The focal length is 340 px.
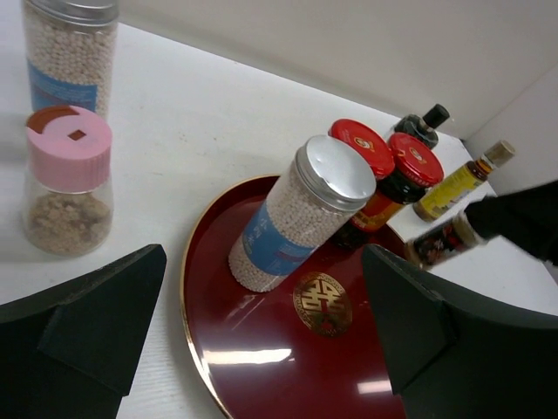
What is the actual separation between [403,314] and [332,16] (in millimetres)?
581

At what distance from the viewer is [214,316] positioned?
0.288 m

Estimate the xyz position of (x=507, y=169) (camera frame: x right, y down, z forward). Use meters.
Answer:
(0.543, -0.103, 0.777)

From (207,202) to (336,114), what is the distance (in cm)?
34.3

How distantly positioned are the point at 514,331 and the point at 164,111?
0.421 metres

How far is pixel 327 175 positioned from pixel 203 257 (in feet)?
0.504

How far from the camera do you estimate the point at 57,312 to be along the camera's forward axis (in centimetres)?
7.8

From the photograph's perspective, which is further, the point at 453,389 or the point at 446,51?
the point at 446,51

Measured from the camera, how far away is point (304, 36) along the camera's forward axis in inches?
22.83

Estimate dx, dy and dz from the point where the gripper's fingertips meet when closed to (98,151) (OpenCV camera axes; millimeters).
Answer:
(-102, -55, 57)

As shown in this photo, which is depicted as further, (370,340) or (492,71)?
(492,71)

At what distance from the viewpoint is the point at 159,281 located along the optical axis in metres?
0.148

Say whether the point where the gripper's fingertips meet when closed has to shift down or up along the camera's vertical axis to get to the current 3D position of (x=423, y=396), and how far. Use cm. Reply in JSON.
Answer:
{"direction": "down", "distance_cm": 3.3}

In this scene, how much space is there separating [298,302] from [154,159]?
0.212m

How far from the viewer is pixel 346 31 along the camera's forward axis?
0.584 meters

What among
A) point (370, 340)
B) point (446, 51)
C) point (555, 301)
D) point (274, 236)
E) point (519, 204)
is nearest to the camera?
point (274, 236)

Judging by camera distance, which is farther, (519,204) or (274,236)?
(519,204)

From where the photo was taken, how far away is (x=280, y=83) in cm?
57.8

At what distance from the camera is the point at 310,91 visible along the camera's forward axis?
611 millimetres

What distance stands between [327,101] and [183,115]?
29.8 centimetres

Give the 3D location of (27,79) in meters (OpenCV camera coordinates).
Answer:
(-0.254, -0.139, 0.348)

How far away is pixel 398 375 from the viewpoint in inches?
4.25

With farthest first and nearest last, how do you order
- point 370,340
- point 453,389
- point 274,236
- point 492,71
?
point 492,71
point 370,340
point 274,236
point 453,389

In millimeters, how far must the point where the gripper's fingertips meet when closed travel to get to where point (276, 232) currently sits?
106

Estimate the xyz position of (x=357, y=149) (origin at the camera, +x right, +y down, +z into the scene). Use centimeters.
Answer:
(7.0, -5.3, 28.1)

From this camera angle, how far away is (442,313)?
0.261ft

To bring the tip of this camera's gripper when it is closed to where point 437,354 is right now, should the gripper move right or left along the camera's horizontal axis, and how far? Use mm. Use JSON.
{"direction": "right", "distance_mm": 45}
